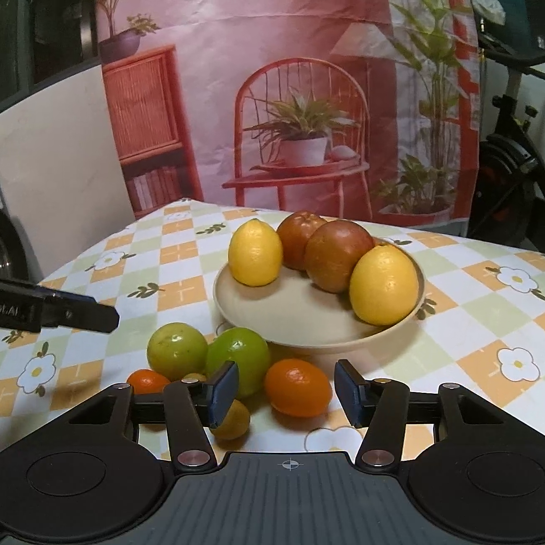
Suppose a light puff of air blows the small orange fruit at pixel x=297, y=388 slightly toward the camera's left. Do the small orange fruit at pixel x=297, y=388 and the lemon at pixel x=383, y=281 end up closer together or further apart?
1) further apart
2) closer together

1)

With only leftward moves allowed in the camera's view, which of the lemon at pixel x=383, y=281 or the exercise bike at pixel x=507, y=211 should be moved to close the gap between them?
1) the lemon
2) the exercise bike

2)

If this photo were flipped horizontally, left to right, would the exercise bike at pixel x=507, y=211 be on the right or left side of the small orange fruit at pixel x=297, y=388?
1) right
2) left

2)

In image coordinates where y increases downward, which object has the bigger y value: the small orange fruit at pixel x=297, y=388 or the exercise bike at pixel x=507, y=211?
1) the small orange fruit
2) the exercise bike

1)

